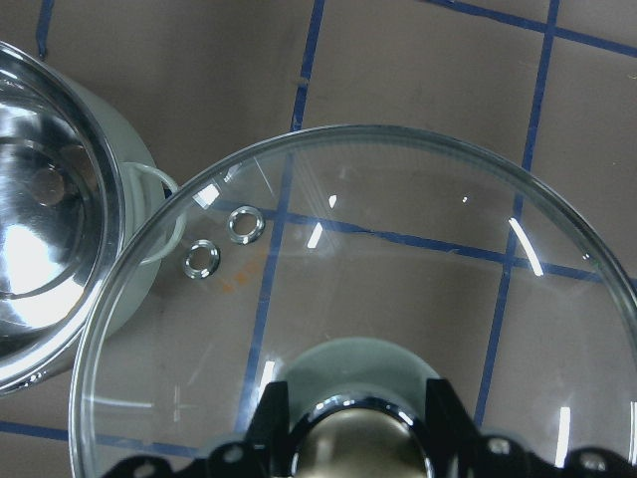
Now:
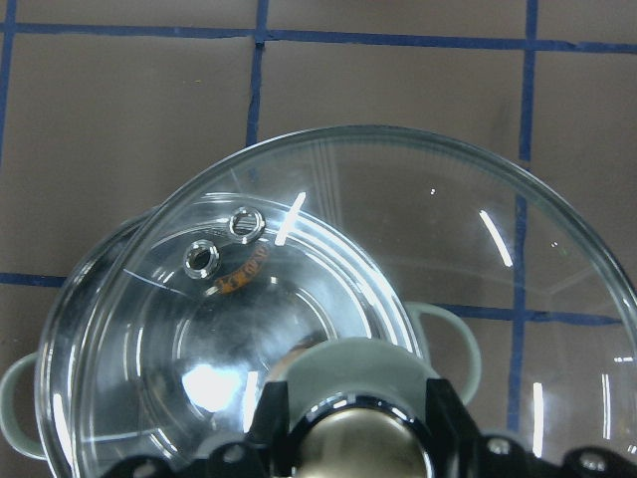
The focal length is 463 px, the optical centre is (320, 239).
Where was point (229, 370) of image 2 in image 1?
out of view
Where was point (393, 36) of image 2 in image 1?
out of view
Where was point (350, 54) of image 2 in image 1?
out of view
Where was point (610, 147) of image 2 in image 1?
[381, 78]
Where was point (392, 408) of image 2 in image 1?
moved
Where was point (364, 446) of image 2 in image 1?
moved
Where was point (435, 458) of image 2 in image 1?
on the gripper
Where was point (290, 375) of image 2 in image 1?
moved
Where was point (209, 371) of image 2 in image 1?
out of view
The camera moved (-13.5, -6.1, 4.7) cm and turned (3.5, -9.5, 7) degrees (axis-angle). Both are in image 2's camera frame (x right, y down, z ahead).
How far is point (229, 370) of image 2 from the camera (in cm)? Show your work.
Match in image 1: out of view, so can't triangulate
Depth by eye ≈ 26.6 cm
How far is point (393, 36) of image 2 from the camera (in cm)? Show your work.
Match in image 1: out of view, so can't triangulate
Depth by eye ≈ 41.6 cm
